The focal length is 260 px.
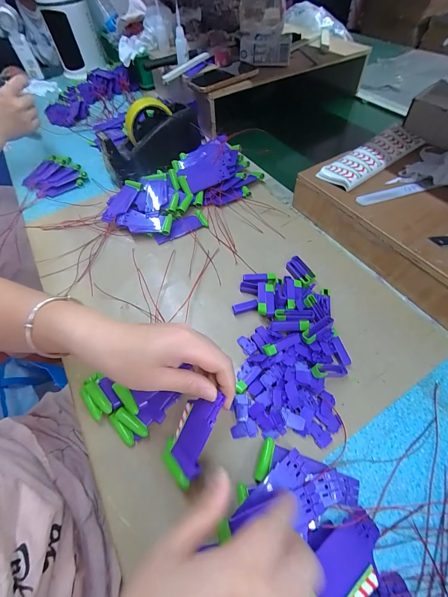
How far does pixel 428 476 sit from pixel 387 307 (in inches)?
7.11

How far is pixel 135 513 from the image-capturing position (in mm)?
240

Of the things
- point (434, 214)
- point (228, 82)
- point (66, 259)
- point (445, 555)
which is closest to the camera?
point (445, 555)

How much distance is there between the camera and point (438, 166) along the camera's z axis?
384 millimetres

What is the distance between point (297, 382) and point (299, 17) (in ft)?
3.530

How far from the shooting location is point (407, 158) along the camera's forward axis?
1.343ft

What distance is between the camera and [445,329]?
1.044 ft

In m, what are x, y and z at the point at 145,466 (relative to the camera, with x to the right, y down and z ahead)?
(-0.078, 0.166, 0.260)

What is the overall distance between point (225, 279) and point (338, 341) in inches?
6.62

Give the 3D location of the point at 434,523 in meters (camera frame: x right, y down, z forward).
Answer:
(0.176, 0.188, 0.221)

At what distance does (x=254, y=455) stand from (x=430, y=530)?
0.497 feet

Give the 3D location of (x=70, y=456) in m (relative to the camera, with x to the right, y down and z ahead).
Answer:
(-0.210, 0.216, 0.361)

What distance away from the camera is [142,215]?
0.439m

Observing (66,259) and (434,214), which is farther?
(66,259)

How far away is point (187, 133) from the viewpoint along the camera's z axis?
1.724 ft

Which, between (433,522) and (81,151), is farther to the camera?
(81,151)

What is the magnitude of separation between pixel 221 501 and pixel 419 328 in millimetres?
294

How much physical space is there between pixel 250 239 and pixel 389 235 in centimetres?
18.9

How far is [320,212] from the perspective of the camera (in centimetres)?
41.1

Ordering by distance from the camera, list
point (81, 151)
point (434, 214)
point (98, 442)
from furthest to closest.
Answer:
point (81, 151)
point (434, 214)
point (98, 442)

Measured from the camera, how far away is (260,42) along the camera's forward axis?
553 mm

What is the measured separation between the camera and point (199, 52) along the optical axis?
1.967ft

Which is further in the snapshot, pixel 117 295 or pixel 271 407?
pixel 117 295
